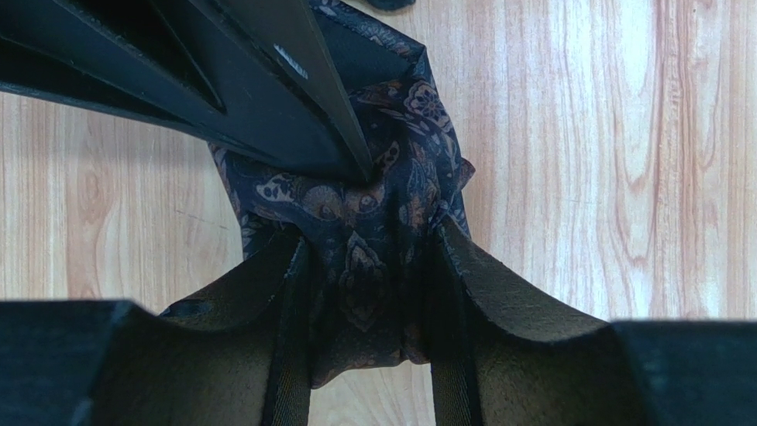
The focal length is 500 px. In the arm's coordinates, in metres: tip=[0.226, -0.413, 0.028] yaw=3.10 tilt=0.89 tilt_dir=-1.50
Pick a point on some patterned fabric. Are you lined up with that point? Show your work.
Patterned fabric: at (366, 225)
Spot straight below the gripper: (375, 215)
Error right in the image ≈ 0.002 m
Error up in the image ≈ 0.001 m
Image right, in the arm's axes = (cos(yaw), sin(yaw)) = (cos(3.10), sin(3.10)) = (-0.999, 0.042)
Image up, in the arm's axes = (-sin(yaw), cos(yaw)) = (-0.042, -0.999)
Move = error right × image right + error up × image up = 0.002 × (-0.999, 0.042) + 0.001 × (-0.042, -0.999) = (-0.002, -0.001) m
Goal = tip + move = (0.226, -0.413) + (-0.002, -0.001) = (0.224, -0.414) m
Length of the move = √((-0.002)² + (-0.001)²) = 0.002 m
Lined up (within 0.02 m)? 0.002 < 0.02, so yes
